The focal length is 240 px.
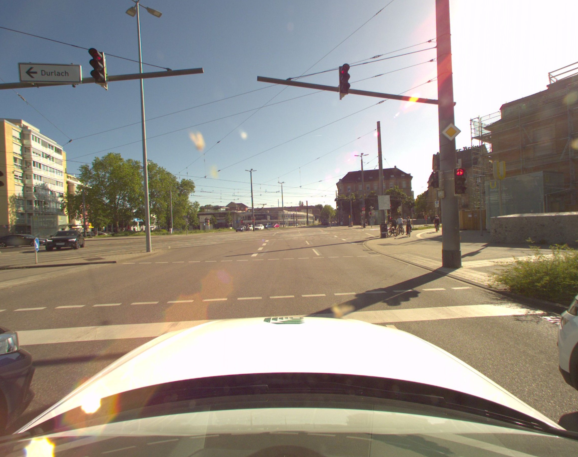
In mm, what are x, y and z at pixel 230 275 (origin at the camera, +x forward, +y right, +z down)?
(7454, -1795, 1420)

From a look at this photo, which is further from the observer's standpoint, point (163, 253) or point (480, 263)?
point (163, 253)

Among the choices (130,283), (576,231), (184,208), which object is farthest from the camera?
(184,208)

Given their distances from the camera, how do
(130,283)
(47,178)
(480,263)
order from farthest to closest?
(47,178) > (480,263) > (130,283)

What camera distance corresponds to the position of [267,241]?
2081 cm

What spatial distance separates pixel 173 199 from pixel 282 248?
5950 centimetres

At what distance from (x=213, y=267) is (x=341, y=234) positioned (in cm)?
2115

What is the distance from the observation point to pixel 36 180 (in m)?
49.9

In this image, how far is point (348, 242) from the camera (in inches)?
744

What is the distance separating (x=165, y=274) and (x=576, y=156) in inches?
1239

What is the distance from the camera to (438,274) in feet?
23.8

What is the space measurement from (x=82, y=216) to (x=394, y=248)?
222ft

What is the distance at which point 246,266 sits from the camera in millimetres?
9197

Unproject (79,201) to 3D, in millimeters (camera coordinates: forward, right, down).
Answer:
(53613, -47474, -5963)

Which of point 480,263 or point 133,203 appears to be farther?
point 133,203

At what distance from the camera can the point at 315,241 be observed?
2050 cm

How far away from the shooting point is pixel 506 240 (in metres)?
13.0

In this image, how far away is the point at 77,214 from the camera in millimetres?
50261

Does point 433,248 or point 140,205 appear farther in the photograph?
point 140,205

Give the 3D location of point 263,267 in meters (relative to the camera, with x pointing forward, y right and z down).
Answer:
(8.94, -0.95, 1.39)

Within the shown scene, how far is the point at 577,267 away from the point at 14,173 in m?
72.9

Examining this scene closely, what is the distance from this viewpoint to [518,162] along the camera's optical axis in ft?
83.3

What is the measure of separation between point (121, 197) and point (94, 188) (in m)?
7.81
